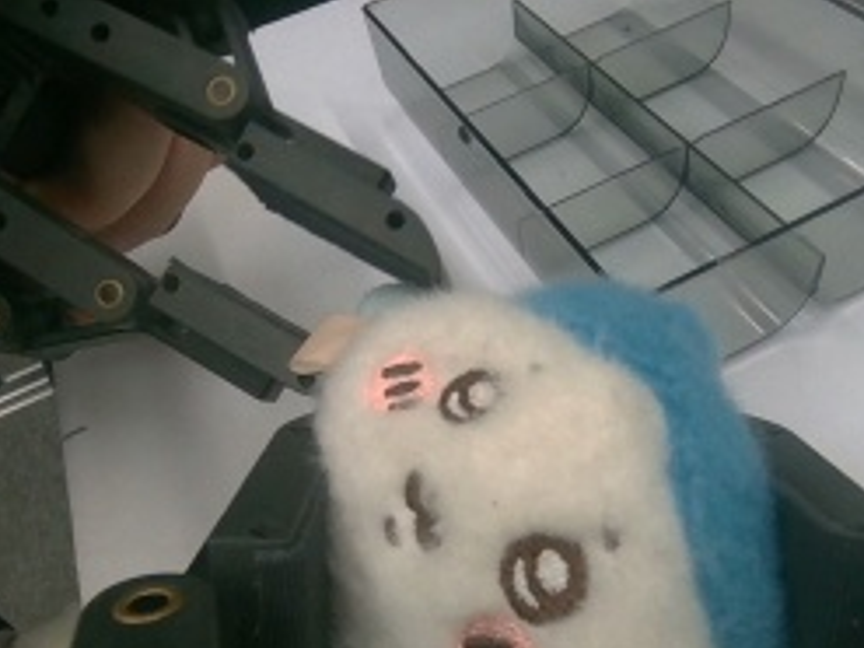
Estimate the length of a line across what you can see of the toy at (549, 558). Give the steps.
True size: about 4.3 cm
Opposite edges: (337, 579), (769, 538)
Size in pixels = sqrt((769 - 337)^2 + (579 - 538)^2) = 434 px
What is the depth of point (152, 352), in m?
0.263
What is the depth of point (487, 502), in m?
0.066
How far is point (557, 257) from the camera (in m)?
0.213
